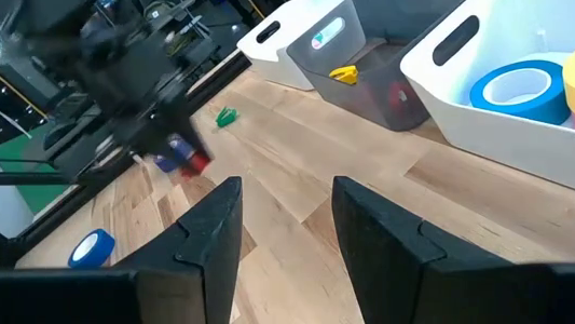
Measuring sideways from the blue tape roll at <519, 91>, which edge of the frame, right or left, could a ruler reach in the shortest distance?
Right
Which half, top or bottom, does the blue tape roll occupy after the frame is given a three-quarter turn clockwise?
Top
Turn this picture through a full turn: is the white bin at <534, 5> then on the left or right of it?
Right
